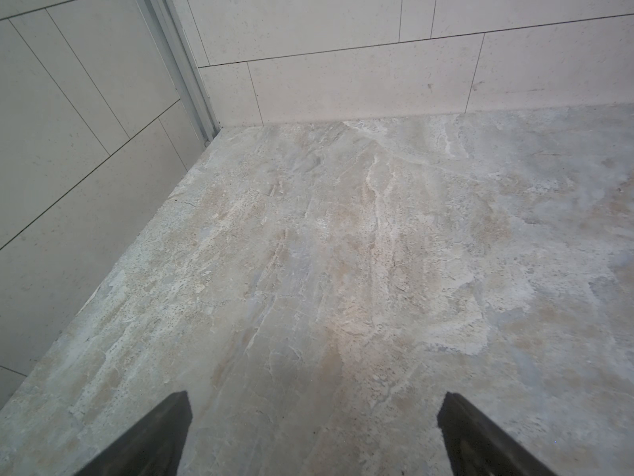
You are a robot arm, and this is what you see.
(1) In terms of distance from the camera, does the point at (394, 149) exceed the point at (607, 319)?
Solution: Yes.
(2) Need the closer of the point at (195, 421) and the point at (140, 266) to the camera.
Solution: The point at (195, 421).
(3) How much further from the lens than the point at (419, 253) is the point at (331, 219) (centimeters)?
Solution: 4.1 centimeters.
